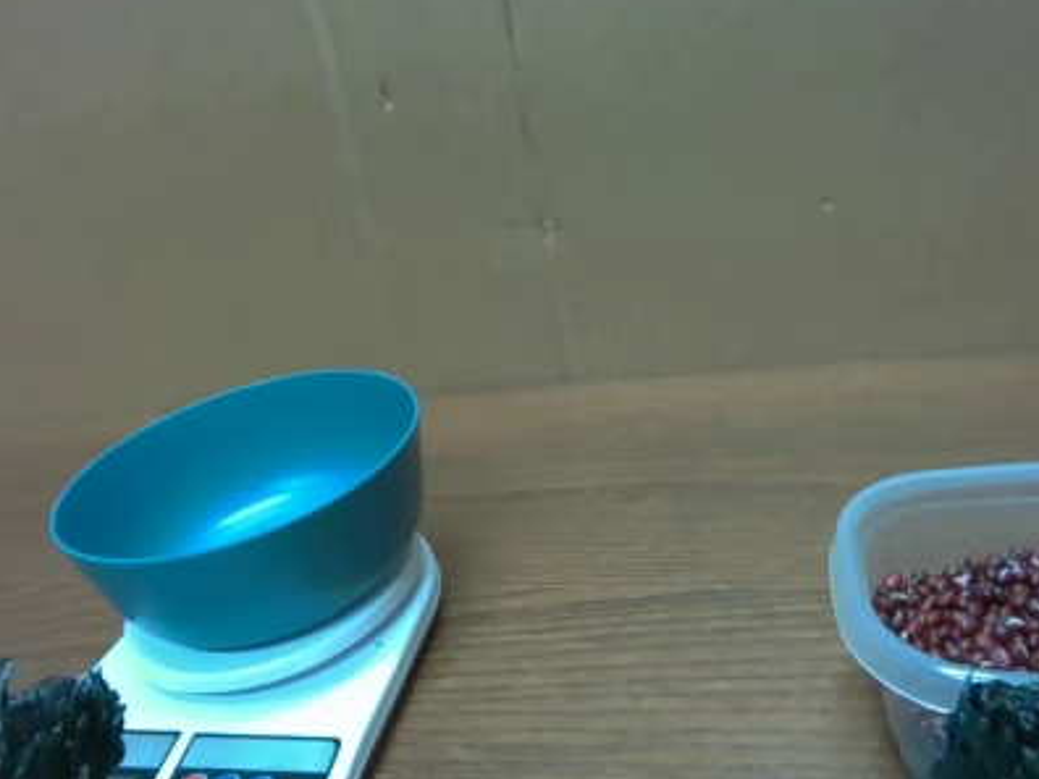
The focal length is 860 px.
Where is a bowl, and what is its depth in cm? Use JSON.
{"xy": [308, 460], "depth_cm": 47.0}
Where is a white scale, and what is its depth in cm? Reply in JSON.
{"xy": [255, 722], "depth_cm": 34.7}
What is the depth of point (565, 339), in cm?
64.9
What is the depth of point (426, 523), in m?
0.507
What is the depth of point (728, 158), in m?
0.567
